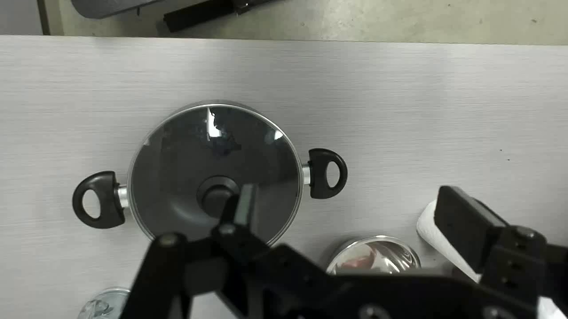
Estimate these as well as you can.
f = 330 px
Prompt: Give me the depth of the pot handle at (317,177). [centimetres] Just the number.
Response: 47.7

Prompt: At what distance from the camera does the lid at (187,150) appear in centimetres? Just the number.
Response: 47.1

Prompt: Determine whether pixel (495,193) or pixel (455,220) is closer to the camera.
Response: pixel (455,220)

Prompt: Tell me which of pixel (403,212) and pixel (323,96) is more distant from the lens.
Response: pixel (403,212)

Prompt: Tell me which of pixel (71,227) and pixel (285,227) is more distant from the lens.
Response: pixel (71,227)

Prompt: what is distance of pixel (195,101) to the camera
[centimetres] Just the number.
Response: 54.2

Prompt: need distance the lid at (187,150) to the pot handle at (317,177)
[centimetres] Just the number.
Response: 19.4

